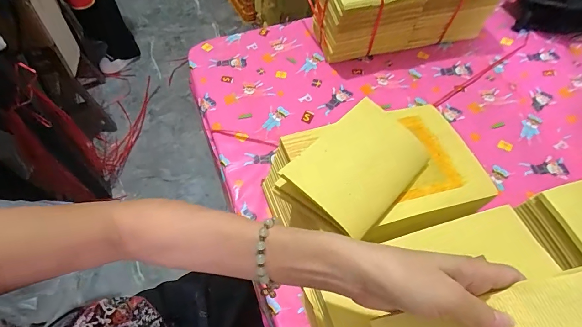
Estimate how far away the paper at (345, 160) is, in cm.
38.9
